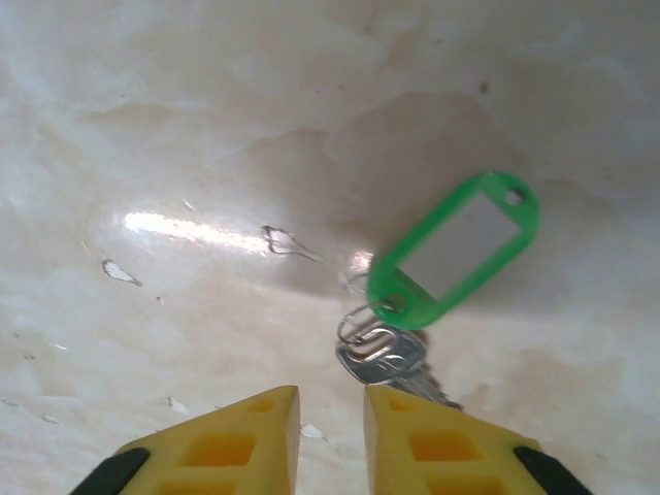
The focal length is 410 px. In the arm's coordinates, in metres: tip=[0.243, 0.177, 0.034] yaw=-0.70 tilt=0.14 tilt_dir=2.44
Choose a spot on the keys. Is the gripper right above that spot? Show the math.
Keys: at (384, 356)
Where the gripper would land: (346, 330)
Gap right in the image: about 0.012 m
Gap up in the image: about -0.008 m
Image right, in the arm's axes = (cos(yaw), sin(yaw)) = (cos(-0.70), sin(-0.70)) = (0.765, -0.644)
Image up, in the arm's axes = (-sin(yaw), cos(yaw)) = (0.644, 0.765)
Move = gap right * image right + gap up * image up = 0.012 * (0.765, -0.644) + (-0.008) * (0.644, 0.765) = (0.004, -0.014) m
Target = tip + move = (0.243, 0.177) + (0.004, -0.014) = (0.247, 0.163) m
Length of the move = sqrt(0.004^2 + (-0.014)^2) = 0.015 m
Lined up (within 0.02 m)? 0.015 < 0.02, so yes
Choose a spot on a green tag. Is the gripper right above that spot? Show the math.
Green tag: at (454, 251)
Where the gripper would land: (346, 330)
Gap right in the image: about 0.028 m
Gap up in the image: about 0.027 m
Image right, in the arm's axes = (cos(yaw), sin(yaw)) = (cos(-0.70), sin(-0.70)) = (0.765, -0.644)
Image up, in the arm's axes = (-sin(yaw), cos(yaw)) = (0.644, 0.765)
Move = gap right * image right + gap up * image up = 0.028 * (0.765, -0.644) + 0.027 * (0.644, 0.765) = (0.039, 0.003) m
Target = tip + move = (0.243, 0.177) + (0.039, 0.003) = (0.282, 0.180) m
Length of the move = sqrt(0.039^2 + 0.003^2) = 0.039 m
Lined up (within 0.02 m)? 0.039 >= 0.02, so no
